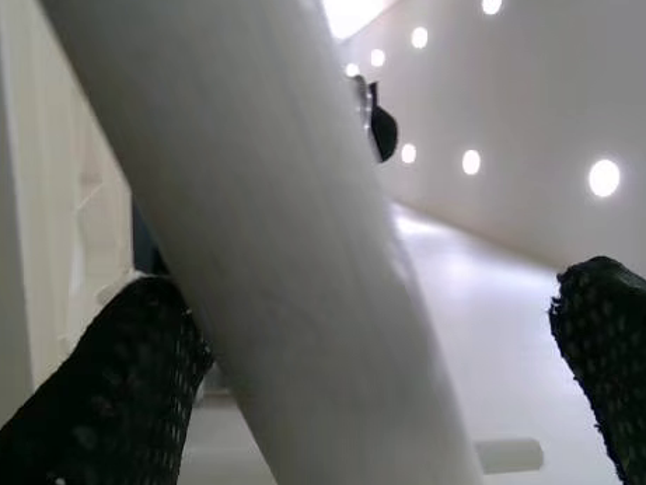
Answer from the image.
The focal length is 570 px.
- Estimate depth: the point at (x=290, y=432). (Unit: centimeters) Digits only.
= 8.3
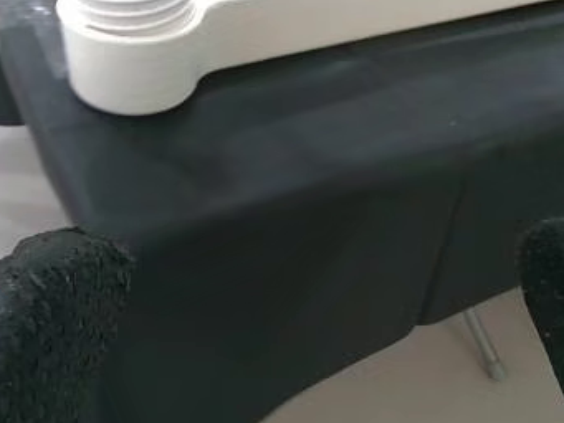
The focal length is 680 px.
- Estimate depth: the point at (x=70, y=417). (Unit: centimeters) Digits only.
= 8.1
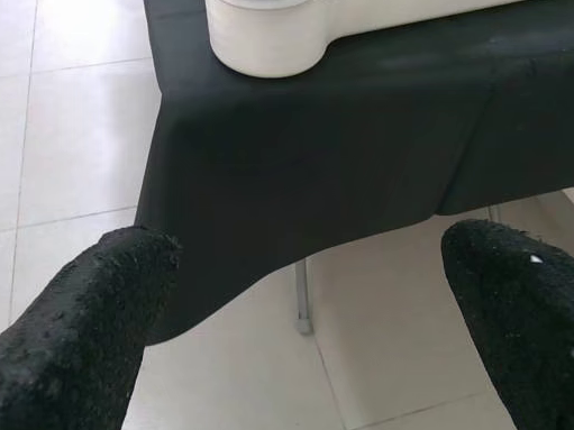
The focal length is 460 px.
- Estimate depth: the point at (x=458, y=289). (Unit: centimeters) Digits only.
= 9.7
